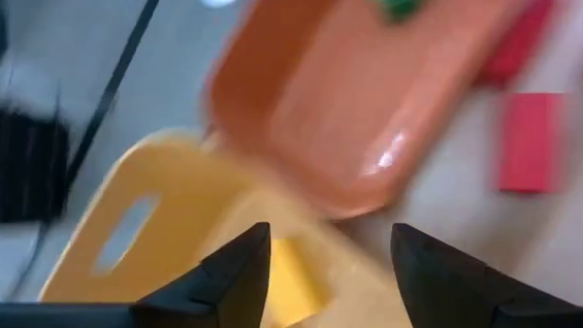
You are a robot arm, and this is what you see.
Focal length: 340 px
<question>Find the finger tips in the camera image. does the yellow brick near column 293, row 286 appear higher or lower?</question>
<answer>lower</answer>
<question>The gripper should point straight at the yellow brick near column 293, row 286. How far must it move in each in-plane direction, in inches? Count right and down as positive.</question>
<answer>(-0.7, 3.8)</answer>
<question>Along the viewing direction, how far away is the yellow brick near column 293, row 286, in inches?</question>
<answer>9.4</answer>
